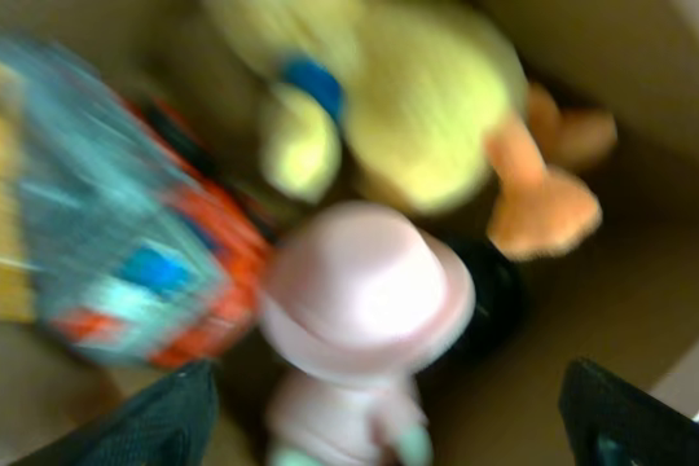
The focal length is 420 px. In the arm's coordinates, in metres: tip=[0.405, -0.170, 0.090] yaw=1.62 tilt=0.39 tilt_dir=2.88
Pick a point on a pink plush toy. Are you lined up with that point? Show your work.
Pink plush toy: pixel (368, 291)
Spot straight below the gripper: (375, 337)
Gap right in the picture ≈ -0.002 m
Gap up in the picture ≈ 0.014 m
Picture right, in the arm's axes = (cos(yaw), sin(yaw)) = (cos(1.62), sin(1.62)) = (-0.049, 0.999)
Picture up, in the arm's axes = (-sin(yaw), cos(yaw)) = (-0.999, -0.049)
Move = gap right · picture right + gap up · picture up = -0.002 · (-0.049, 0.999) + 0.014 · (-0.999, -0.049) = (-0.014, -0.003) m
Goal = tip + move = (0.405, -0.170) + (-0.014, -0.003) = (0.391, -0.173) m
Length of the move = √((-0.014)² + (-0.003)²) = 0.014 m
Lined up (within 0.02 m)? 0.014 < 0.02, so yes
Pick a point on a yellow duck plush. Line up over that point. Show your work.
Yellow duck plush: pixel (420, 60)
Spot straight below the gripper: (375, 337)
Gap right in the picture ≈ 0.014 m
Gap up in the picture ≈ 0.085 m
Picture right, in the arm's axes = (cos(yaw), sin(yaw)) = (cos(1.62), sin(1.62)) = (-0.049, 0.999)
Picture up, in the arm's axes = (-sin(yaw), cos(yaw)) = (-0.999, -0.049)
Move = gap right · picture right + gap up · picture up = 0.014 · (-0.049, 0.999) + 0.085 · (-0.999, -0.049) = (-0.086, 0.010) m
Goal = tip + move = (0.405, -0.170) + (-0.086, 0.010) = (0.319, -0.160) m
Length of the move = √((-0.086)² + 0.010²) = 0.087 m
Lined up already (within 0.02 m)? 0.087 ≥ 0.02, so no
